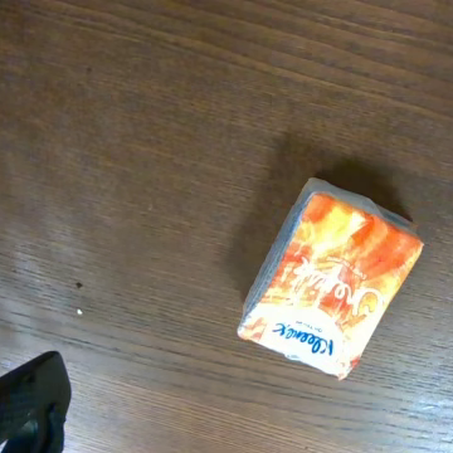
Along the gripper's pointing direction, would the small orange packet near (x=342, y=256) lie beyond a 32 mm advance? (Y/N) Y.
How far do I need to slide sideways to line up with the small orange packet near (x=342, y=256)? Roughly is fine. 3 cm right.
